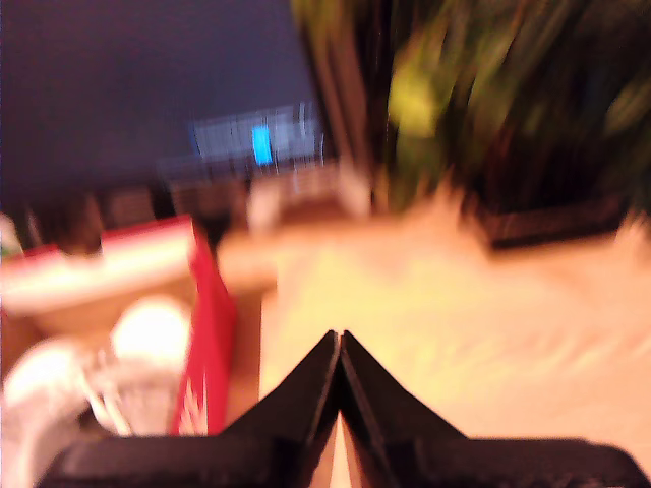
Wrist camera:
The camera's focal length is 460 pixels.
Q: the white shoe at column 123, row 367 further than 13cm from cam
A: Yes
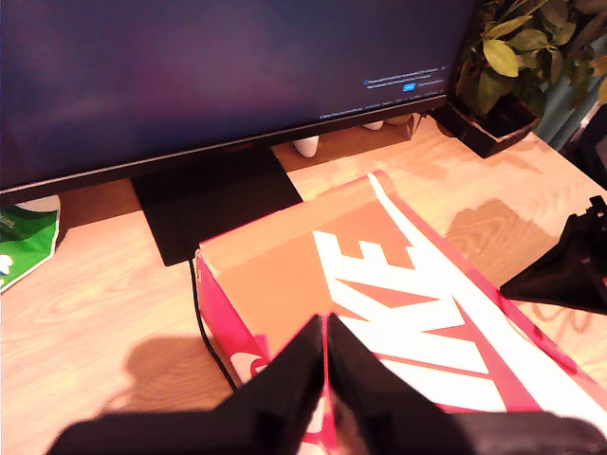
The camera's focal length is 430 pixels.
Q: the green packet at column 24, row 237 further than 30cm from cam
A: Yes
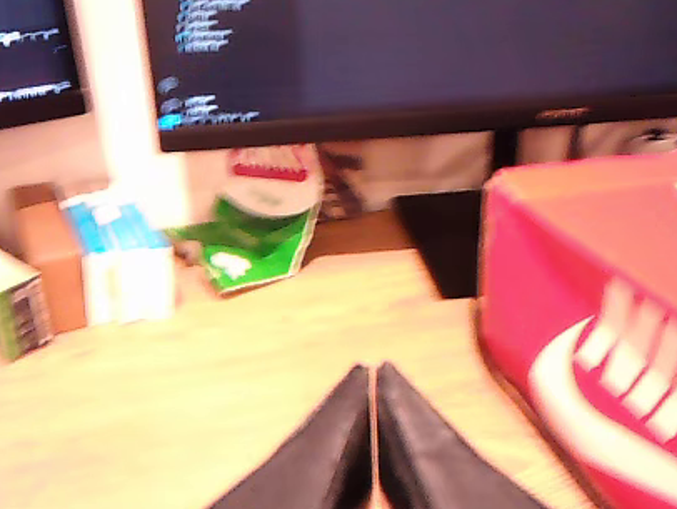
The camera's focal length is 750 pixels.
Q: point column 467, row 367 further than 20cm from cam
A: Yes
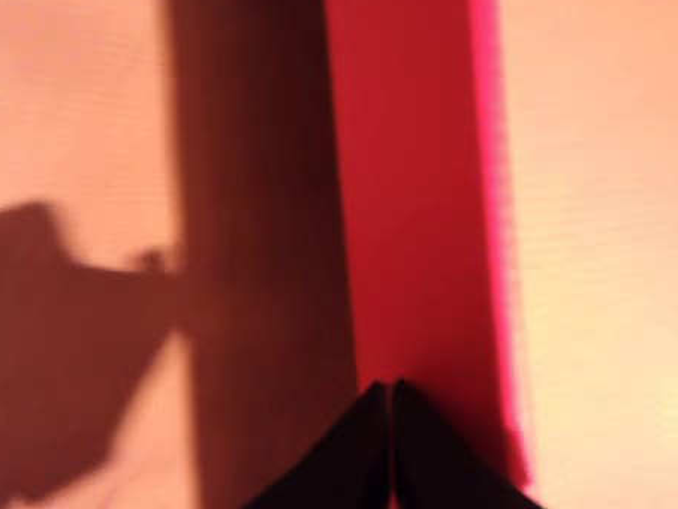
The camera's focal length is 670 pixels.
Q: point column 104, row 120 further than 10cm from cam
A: Yes
